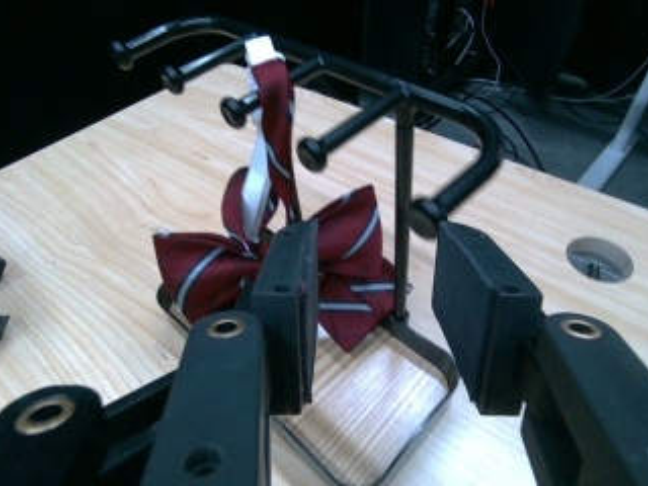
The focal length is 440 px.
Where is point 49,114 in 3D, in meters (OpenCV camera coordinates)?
(-0.584, -0.274, 0.954)

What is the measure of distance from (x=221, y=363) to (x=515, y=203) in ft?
1.254

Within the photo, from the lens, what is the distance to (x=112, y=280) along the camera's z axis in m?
0.362

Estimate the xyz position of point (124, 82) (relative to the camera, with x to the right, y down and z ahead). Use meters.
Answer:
(-0.482, -0.391, 1.080)

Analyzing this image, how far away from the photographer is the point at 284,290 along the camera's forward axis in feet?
0.257

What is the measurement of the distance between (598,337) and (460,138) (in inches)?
63.58

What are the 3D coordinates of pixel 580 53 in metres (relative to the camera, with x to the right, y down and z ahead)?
(1.022, -0.755, 1.703)

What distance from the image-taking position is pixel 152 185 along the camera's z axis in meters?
0.448

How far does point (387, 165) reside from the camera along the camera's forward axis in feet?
1.457

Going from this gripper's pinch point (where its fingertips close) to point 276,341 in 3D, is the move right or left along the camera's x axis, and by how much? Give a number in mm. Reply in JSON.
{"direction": "left", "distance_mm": 22}

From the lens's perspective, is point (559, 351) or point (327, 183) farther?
point (327, 183)

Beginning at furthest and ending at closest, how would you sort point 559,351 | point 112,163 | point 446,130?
point 446,130
point 112,163
point 559,351

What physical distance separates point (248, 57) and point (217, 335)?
5.50 inches

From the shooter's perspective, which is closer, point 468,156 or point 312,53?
point 312,53

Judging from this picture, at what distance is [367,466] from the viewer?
0.789ft

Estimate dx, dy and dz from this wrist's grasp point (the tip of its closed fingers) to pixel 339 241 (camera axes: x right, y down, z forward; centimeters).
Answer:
(-0.4, -0.9, 13.8)

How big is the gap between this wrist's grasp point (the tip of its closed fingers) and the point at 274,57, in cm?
10.9

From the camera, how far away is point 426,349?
27.3cm

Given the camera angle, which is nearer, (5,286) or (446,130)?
(5,286)

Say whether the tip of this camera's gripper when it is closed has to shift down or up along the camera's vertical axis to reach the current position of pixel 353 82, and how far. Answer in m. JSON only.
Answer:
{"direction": "up", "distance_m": 0.076}

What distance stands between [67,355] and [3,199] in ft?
0.755

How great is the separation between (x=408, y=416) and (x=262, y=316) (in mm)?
211

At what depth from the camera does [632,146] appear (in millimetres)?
1443

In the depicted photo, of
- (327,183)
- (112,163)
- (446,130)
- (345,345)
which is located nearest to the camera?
(345,345)

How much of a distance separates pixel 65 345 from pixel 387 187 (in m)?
0.294

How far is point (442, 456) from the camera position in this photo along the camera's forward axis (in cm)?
24.8

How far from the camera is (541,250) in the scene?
351 millimetres
